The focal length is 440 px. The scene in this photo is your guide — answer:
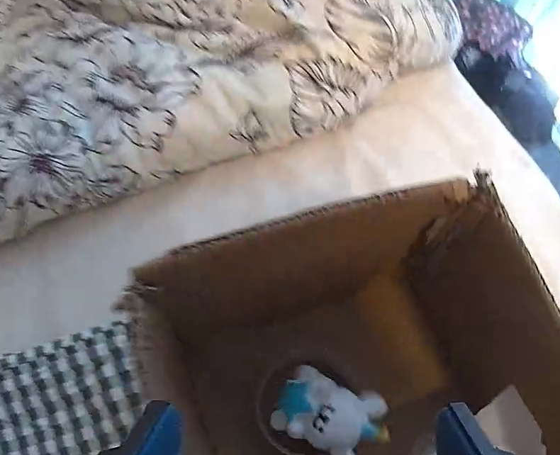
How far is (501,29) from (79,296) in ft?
5.800

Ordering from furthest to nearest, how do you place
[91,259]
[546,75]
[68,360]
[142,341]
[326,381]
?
[546,75]
[91,259]
[68,360]
[326,381]
[142,341]

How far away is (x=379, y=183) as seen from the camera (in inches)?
16.93

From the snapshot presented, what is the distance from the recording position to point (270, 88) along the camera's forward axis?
0.384m

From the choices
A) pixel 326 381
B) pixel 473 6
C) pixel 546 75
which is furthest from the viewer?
pixel 546 75

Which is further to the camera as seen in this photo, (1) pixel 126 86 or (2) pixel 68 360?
(1) pixel 126 86

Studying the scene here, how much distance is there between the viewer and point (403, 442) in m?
0.305

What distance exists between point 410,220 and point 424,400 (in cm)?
15.8

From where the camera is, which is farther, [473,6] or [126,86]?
[473,6]

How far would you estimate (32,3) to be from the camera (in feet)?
1.400

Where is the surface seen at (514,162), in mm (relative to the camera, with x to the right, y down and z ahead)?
(277, -86, 465)

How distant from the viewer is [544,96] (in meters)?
1.517

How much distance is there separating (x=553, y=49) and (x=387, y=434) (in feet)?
6.975

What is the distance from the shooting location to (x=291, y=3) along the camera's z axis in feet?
1.295

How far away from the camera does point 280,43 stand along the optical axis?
1.285 feet

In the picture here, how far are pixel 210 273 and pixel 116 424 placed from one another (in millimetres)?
163

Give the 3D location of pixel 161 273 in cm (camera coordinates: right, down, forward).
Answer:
(-6.1, 2.2, 21.6)

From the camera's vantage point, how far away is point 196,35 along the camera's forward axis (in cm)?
39.9

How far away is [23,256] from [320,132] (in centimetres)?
32.4

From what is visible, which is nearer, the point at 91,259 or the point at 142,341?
the point at 142,341

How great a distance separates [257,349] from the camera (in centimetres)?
33.3

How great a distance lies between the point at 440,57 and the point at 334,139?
172 millimetres

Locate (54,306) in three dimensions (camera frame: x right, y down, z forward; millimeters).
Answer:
(-200, 63, 344)
